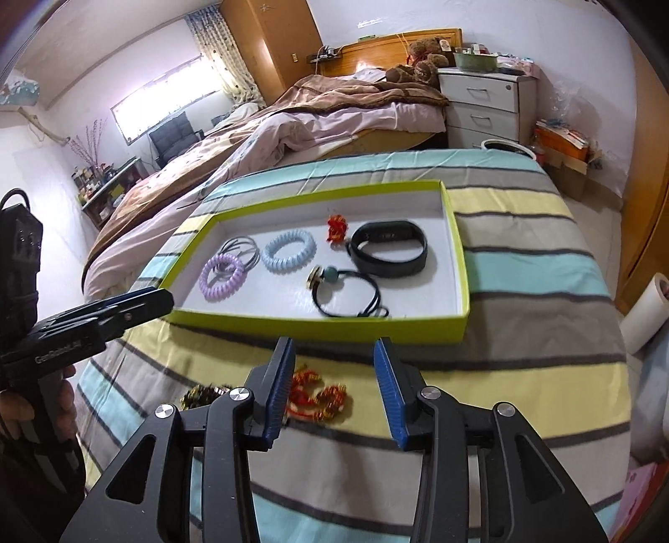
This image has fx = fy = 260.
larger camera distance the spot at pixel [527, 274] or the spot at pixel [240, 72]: The spot at pixel [240, 72]
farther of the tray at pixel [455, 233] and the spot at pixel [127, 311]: The tray at pixel [455, 233]
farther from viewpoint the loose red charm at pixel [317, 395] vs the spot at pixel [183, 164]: The spot at pixel [183, 164]
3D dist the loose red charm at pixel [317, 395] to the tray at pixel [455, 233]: 143 mm
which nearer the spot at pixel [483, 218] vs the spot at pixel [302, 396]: The spot at pixel [302, 396]
